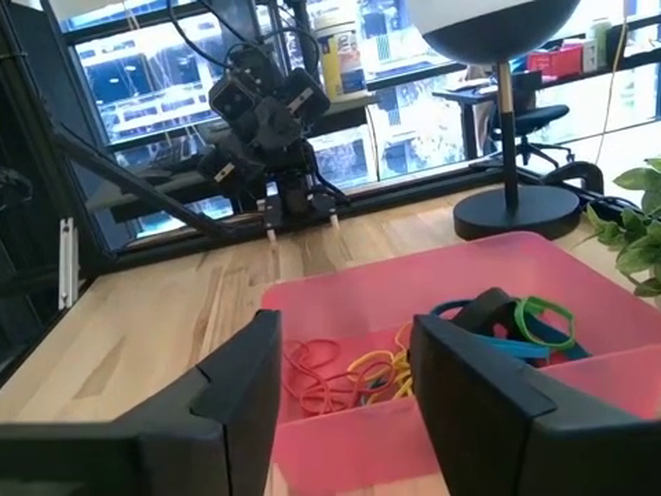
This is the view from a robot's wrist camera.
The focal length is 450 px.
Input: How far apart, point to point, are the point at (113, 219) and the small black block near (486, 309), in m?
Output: approximately 0.830 metres
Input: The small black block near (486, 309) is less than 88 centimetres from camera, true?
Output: yes
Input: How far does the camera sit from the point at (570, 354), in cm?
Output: approximately 32.6 centimetres
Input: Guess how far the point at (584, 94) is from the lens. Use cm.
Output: approximately 355.1 centimetres
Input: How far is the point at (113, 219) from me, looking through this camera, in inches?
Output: approximately 36.9 inches
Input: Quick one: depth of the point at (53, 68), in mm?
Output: approximately 3127 millimetres
